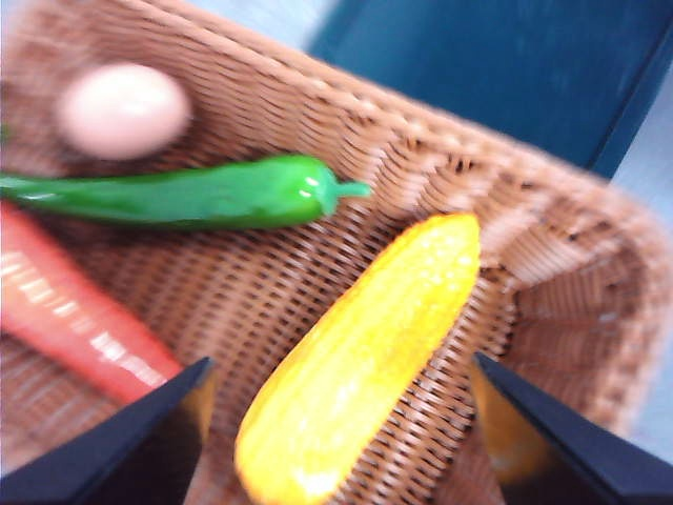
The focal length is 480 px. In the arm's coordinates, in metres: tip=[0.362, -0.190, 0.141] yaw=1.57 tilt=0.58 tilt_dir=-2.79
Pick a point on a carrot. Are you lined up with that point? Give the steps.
Carrot: pixel (75, 317)
Spot straight below the gripper: (383, 358)
Offset right in the image ≈ -0.133 m
Offset up in the image ≈ 0.018 m
Image right, in the arm's axes = (cos(yaw), sin(yaw)) = (cos(1.57), sin(1.57)) = (0.001, 1.000)
Image up, in the arm's axes = (-sin(yaw), cos(yaw)) = (-1.000, 0.001)
Move = offset right × image right + offset up × image up = -0.133 × (0.001, 1.000) + 0.018 × (-1.000, 0.001) = (-0.018, -0.133) m
Goal = tip + move = (0.362, -0.190) + (-0.018, -0.133) = (0.344, -0.323) m
Length of the move = √((-0.018)² + (-0.133)²) = 0.134 m
Lined up (within 0.02 m)? 0.134 ≥ 0.02, so no
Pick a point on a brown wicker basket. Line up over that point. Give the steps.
Brown wicker basket: pixel (547, 242)
Spot straight below the gripper: (383, 358)
Offset right in the image ≈ 0.065 m
Offset up in the image ≈ 0.046 m
Image right, in the arm's axes = (cos(yaw), sin(yaw)) = (cos(1.57), sin(1.57)) = (0.001, 1.000)
Image up, in the arm's axes = (-sin(yaw), cos(yaw)) = (-1.000, 0.001)
Move = offset right × image right + offset up × image up = 0.065 × (0.001, 1.000) + 0.046 × (-1.000, 0.001) = (-0.046, 0.065) m
Goal = tip + move = (0.362, -0.190) + (-0.046, 0.065) = (0.316, -0.125) m
Length of the move = √((-0.046)² + 0.065²) = 0.080 m
Lined up already (within 0.02 m)? 0.080 ≥ 0.02, so no
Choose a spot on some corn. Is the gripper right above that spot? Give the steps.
Corn: pixel (362, 358)
Spot straight below the gripper: (383, 358)
Offset right in the image ≈ -0.008 m
Offset up in the image ≈ 0.000 m
Image right, in the arm's axes = (cos(yaw), sin(yaw)) = (cos(1.57), sin(1.57)) = (0.001, 1.000)
Image up, in the arm's axes = (-sin(yaw), cos(yaw)) = (-1.000, 0.001)
Move = offset right × image right + offset up × image up = -0.008 × (0.001, 1.000) + 0.000 × (-1.000, 0.001) = (0.000, -0.008) m
Goal = tip + move = (0.362, -0.190) + (0.000, -0.008) = (0.362, -0.198) m
Length of the move = √(0.000² + (-0.008)²) = 0.008 m
Lined up (within 0.02 m)? 0.008 < 0.02, so yes
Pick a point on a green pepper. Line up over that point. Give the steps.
Green pepper: pixel (199, 195)
Spot straight below the gripper: (383, 358)
Offset right in the image ≈ -0.085 m
Offset up in the image ≈ 0.074 m
Image right, in the arm's axes = (cos(yaw), sin(yaw)) = (cos(1.57), sin(1.57)) = (0.001, 1.000)
Image up, in the arm's axes = (-sin(yaw), cos(yaw)) = (-1.000, 0.001)
Move = offset right × image right + offset up × image up = -0.085 × (0.001, 1.000) + 0.074 × (-1.000, 0.001) = (-0.074, -0.085) m
Goal = tip + move = (0.362, -0.190) + (-0.074, -0.085) = (0.288, -0.275) m
Length of the move = √((-0.074)² + (-0.085)²) = 0.113 m
Lined up already (within 0.02 m)? 0.113 ≥ 0.02, so no
